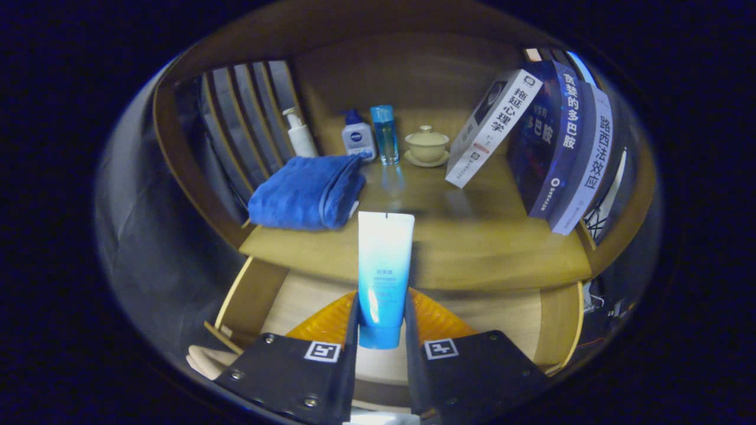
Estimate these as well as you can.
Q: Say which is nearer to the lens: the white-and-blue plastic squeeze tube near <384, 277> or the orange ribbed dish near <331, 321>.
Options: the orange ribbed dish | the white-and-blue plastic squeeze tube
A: the orange ribbed dish
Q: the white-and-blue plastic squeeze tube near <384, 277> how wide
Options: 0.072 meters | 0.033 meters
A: 0.033 meters
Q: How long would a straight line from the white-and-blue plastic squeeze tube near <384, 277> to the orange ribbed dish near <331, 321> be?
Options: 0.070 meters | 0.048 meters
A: 0.048 meters
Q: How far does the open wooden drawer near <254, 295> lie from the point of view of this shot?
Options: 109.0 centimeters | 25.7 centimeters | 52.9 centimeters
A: 25.7 centimeters
